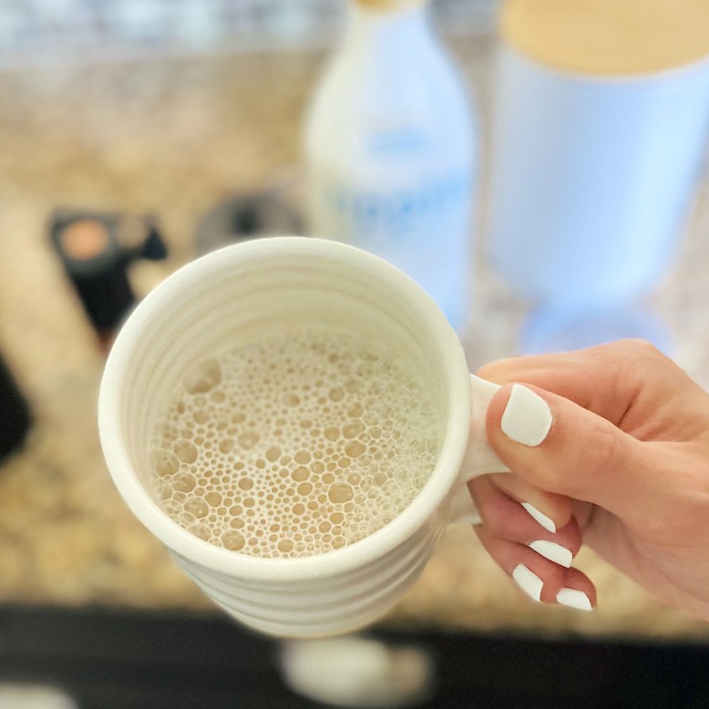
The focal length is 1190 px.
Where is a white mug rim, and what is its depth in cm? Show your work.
Location: (300, 563)
Edge pixels: (97, 412), (467, 429)
Span in the image = sqrt((467 - 97)^2 + (429 - 412)^2) = 370 px
Actual span ≈ 9.7 cm
Depth = focal length * actual span / span in the image = 1190 * 9.7 / 370 = 31.2 cm
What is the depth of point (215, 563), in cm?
30.1
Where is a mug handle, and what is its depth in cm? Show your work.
Location: (476, 452)
Edge pixels: (465, 521), (485, 380)
Span in the image = sqrt((485 - 465)^2 + (521 - 380)^2) = 142 px
Actual span ≈ 4.0 cm
Depth = focal length * actual span / span in the image = 1190 * 4.0 / 142 = 33.5 cm
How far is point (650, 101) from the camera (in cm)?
48.8
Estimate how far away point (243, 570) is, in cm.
29.9
